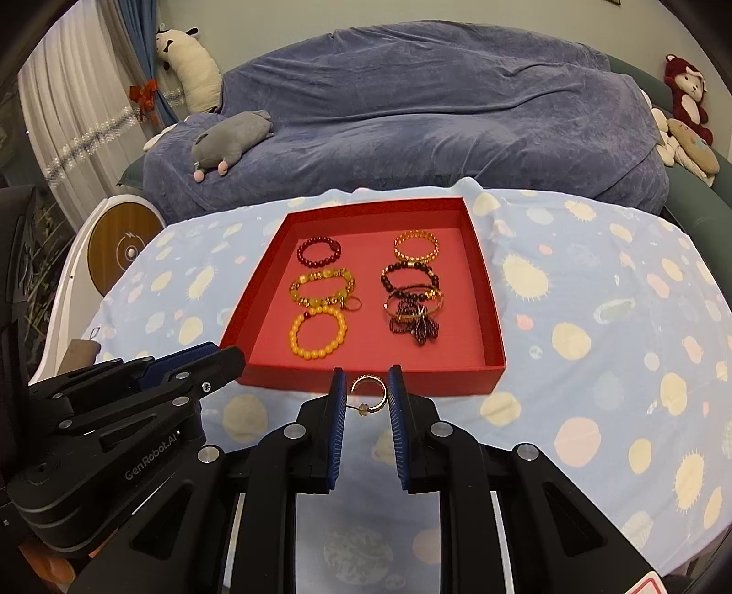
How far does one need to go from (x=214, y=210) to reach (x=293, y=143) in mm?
416

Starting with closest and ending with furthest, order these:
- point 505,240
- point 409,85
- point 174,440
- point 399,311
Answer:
point 174,440 < point 399,311 < point 505,240 < point 409,85

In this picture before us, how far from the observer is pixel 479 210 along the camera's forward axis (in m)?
0.374

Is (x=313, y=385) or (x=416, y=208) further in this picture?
(x=416, y=208)

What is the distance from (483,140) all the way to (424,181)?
0.247 m

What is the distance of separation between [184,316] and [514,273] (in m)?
0.435

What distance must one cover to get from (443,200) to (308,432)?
0.332 meters

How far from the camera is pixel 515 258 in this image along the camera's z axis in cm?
29.9

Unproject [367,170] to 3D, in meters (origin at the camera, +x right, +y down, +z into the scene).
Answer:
(0.000, -0.433, 0.826)

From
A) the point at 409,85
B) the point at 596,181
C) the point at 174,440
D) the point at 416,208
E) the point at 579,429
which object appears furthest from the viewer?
the point at 409,85

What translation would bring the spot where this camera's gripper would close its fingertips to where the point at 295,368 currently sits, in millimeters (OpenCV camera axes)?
(-56, 10, 80)

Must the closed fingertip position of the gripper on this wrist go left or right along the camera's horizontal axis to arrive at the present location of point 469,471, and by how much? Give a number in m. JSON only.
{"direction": "right", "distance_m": 0.024}

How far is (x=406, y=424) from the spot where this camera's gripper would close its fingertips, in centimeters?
4.9

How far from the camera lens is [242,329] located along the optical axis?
0.269 meters

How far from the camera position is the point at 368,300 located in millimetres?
307

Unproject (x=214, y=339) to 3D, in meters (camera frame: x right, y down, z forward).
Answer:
(-0.185, 0.039, 0.307)

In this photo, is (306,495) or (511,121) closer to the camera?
(306,495)

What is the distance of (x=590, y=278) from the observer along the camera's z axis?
27.0 centimetres

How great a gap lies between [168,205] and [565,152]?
5.268 ft

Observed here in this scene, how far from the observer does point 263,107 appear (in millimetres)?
1152

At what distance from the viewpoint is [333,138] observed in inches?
35.41

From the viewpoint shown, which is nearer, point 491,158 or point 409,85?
point 491,158

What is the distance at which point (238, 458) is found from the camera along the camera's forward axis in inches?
2.66

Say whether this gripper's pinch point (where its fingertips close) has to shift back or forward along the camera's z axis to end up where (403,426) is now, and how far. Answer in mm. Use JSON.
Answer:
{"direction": "back", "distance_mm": 48}

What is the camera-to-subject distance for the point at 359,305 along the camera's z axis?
0.304 m

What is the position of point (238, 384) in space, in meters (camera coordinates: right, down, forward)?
(-0.132, 0.078, 0.261)

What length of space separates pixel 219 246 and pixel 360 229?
260 mm
